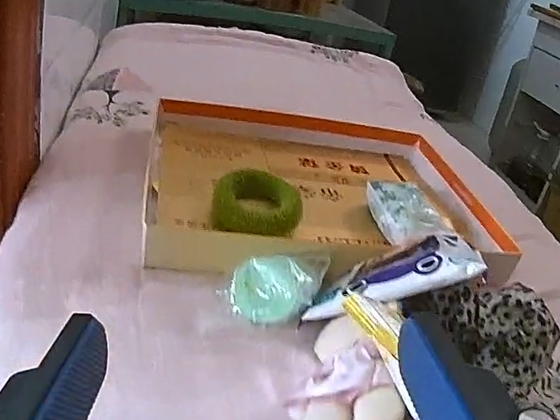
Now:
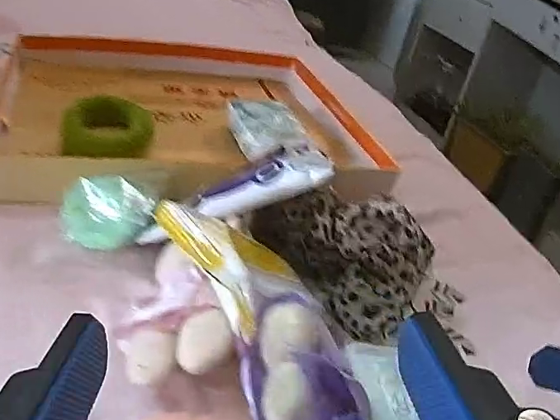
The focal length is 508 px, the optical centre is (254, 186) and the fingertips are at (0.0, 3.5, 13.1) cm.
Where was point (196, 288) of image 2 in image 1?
[370, 368]
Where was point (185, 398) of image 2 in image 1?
out of view
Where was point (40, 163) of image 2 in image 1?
[205, 237]
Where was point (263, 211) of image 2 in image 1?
[417, 296]
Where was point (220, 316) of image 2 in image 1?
[394, 394]
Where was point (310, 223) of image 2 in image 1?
[456, 308]
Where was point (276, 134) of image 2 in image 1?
[412, 216]
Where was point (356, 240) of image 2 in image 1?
[496, 325]
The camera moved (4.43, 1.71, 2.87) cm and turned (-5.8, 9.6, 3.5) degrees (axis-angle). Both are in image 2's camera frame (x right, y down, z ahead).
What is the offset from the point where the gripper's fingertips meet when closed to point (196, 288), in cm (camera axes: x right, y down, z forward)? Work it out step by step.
Same point in image 1: (370, 368)
Lens distortion: too large to triangulate
Depth by eye ≈ 20.7 cm
Right of the camera = (x − centre x) × depth ÷ focal length = (196 − 254) × 20.7 ÷ 508 = -2.4 cm
Down from the camera = (y − centre y) × depth ÷ focal length = (288 − 186) × 20.7 ÷ 508 = 4.2 cm
Offset = (right, down, depth) − fingertips = (-2.4, 4.2, 20.7) − (0.0, 3.5, 13.1) = (-2.4, 0.7, 7.6) cm
Between the fingers? no
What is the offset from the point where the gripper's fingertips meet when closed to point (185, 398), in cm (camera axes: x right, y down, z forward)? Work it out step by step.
Same point in image 1: out of view, so can't triangulate
Depth by eye ≈ 20.9 cm
Right of the camera ≈ -3.1 cm
Down from the camera ≈ 9.3 cm
Offset = (right, down, depth) − fingertips = (-3.1, 9.3, 20.9) − (0.0, 3.5, 13.1) = (-3.1, 5.8, 7.8) cm
Between the fingers? no
